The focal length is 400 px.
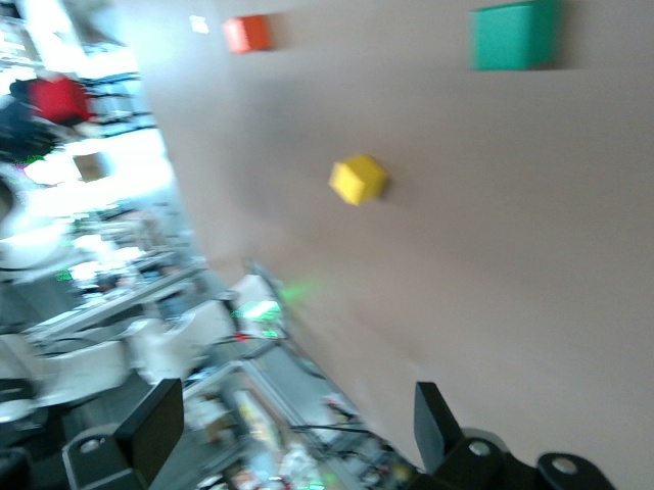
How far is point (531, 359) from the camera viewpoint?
0.502 metres

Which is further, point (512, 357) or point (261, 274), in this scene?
point (261, 274)

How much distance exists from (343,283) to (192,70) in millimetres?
672

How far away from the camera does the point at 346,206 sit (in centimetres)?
69.5

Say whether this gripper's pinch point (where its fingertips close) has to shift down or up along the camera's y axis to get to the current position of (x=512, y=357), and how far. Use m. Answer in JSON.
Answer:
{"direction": "down", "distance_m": 0.090}

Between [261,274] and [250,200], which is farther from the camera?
[261,274]

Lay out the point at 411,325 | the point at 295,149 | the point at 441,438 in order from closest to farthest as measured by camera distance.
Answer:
the point at 441,438 → the point at 411,325 → the point at 295,149

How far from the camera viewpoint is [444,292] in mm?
583

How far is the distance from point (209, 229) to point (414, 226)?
1.039 meters

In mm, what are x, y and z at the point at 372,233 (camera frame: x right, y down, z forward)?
(72, -23, 667)

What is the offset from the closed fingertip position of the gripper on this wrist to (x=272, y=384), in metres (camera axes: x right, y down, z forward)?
(-0.165, 0.362, 1.044)

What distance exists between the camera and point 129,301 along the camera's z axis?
1558 mm

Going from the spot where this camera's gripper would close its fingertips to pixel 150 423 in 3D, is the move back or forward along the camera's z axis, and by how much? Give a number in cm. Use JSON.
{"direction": "back", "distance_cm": 4.4}

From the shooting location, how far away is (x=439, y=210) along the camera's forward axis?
526 millimetres

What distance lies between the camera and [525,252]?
44.7cm

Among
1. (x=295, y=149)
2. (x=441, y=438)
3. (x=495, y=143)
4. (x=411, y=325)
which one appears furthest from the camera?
(x=295, y=149)

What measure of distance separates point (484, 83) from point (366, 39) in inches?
7.13

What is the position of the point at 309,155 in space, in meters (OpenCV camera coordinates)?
(-0.038, -0.167, 0.727)

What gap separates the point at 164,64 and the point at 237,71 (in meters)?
0.478

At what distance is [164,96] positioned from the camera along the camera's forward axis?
126.5cm

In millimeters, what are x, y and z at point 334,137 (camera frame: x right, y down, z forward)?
(8, -178, 643)

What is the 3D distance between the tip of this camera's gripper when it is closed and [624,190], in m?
0.342

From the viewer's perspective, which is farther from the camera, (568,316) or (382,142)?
(382,142)

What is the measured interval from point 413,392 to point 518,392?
259 mm

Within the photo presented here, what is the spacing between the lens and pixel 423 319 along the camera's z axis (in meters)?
0.648

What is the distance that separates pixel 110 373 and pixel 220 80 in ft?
2.663

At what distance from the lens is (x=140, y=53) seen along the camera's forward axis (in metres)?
1.281
